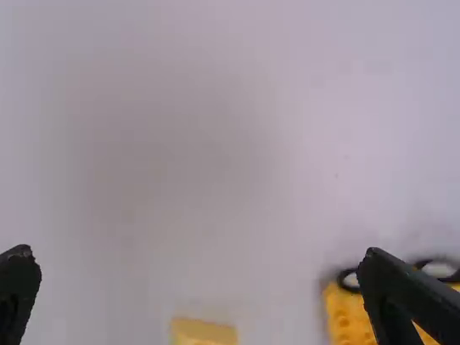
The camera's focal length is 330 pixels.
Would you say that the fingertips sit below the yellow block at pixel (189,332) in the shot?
No.
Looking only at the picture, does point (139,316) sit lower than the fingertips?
Yes.
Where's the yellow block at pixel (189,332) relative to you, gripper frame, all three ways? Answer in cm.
Left 0.5 centimetres / down 14.8 centimetres / forward 8.0 centimetres.
